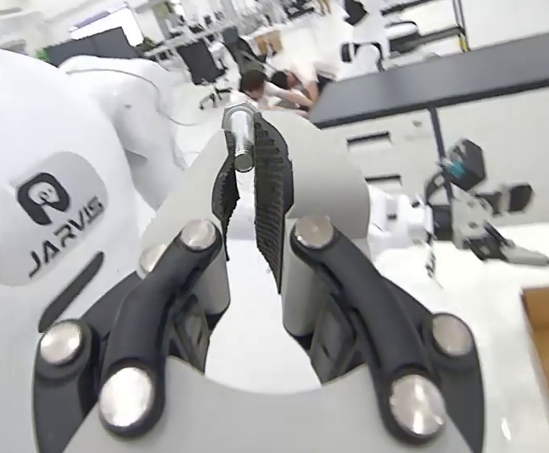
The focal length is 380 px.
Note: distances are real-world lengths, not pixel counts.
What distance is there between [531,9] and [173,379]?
4681mm

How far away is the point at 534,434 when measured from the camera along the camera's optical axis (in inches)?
19.76

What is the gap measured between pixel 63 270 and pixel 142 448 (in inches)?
9.50

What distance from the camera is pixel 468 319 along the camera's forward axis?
651 millimetres

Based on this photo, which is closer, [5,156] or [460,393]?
[460,393]

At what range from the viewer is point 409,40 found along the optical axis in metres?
3.16

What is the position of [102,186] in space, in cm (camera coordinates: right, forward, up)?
(-13.4, 29.7, 3.0)

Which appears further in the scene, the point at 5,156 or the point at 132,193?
the point at 132,193

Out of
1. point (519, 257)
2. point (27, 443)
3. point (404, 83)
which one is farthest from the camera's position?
point (404, 83)

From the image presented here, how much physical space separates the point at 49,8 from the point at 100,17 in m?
0.73

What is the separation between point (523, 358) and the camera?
574 mm

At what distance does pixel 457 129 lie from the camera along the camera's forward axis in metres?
0.92

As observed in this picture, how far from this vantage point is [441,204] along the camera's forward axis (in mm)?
542

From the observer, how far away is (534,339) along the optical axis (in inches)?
20.76

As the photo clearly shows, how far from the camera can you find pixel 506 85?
822mm

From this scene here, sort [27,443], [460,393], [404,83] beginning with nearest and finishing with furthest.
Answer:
[460,393]
[27,443]
[404,83]

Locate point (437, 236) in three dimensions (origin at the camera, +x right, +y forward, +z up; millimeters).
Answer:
(227, 551, -16)

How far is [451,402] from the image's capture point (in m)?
0.07

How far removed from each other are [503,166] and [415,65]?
1.437ft

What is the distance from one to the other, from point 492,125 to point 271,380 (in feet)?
2.46

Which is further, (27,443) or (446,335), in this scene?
(27,443)

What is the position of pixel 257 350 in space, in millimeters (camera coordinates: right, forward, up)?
(-35, 758, -221)

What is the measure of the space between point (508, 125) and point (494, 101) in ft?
0.24
